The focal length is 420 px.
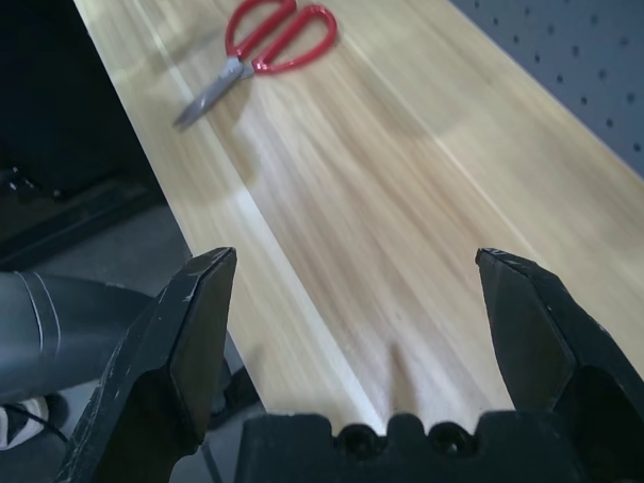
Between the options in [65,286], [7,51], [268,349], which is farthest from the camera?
[7,51]

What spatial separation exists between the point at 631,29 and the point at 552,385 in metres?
0.26

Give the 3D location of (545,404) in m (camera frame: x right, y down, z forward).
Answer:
(0.046, 0.034, 0.087)

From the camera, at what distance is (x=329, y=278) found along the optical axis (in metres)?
0.27

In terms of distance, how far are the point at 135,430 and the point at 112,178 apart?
1.07 metres

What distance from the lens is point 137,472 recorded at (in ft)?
0.24

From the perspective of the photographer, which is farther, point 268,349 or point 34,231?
point 34,231

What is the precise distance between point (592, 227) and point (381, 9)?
250 millimetres

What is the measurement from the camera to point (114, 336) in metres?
0.37

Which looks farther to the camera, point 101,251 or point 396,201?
point 101,251

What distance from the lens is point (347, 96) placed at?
329 mm

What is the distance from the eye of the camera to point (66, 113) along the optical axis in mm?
809

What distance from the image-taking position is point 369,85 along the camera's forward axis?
33.2 cm

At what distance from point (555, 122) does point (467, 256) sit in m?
0.13

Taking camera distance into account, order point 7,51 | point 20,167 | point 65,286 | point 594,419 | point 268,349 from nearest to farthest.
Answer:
point 594,419
point 268,349
point 65,286
point 7,51
point 20,167

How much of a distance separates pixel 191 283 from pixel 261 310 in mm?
163

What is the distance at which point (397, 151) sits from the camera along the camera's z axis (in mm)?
305

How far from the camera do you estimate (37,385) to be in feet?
1.07

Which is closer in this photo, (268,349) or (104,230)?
(268,349)

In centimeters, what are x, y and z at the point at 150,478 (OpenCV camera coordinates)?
(-3.1, 4.3, 7.7)

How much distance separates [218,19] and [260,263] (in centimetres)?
23.8

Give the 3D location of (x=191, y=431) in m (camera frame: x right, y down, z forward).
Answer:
(-0.027, 0.040, 0.088)

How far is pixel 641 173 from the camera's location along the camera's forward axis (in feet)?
0.92
